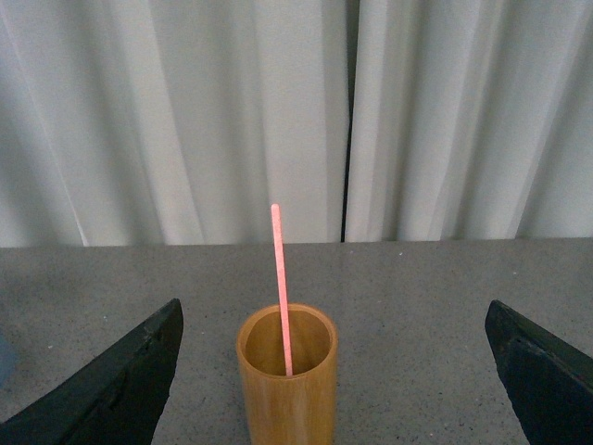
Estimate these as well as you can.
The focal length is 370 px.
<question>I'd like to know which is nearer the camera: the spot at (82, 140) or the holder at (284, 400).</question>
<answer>Looks like the holder at (284, 400).</answer>
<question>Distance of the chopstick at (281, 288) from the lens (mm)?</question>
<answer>Somewhere near 311 mm.</answer>
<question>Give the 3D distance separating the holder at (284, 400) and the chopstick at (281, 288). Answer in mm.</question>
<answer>Somewhere around 86 mm.</answer>
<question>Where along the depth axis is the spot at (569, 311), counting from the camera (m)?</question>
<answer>About 0.494 m.</answer>
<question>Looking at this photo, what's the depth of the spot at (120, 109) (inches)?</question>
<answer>Approximately 22.0 in.</answer>
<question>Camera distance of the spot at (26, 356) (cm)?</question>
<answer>The spot at (26, 356) sits about 44.5 cm away.</answer>
